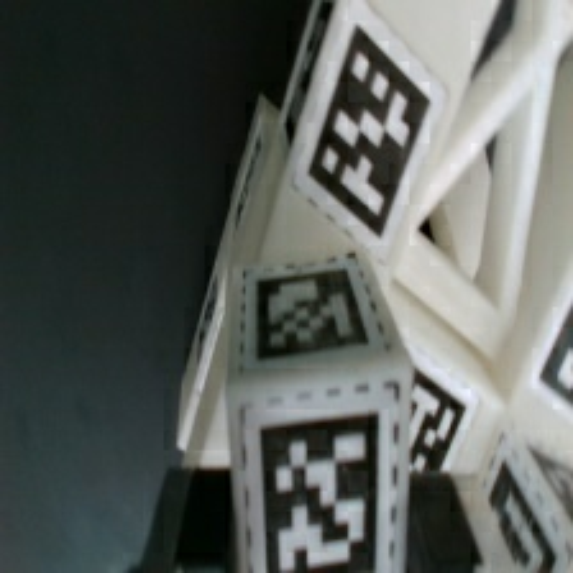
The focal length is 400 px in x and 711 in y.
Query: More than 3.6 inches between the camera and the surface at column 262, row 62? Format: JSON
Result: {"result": true}
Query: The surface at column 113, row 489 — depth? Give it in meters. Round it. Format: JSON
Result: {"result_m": 0.22}
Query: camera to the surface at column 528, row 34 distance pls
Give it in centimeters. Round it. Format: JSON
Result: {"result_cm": 10}
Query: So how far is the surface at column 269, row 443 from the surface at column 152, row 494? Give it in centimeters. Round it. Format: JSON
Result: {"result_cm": 18}
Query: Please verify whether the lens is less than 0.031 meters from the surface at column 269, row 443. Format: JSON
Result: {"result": false}
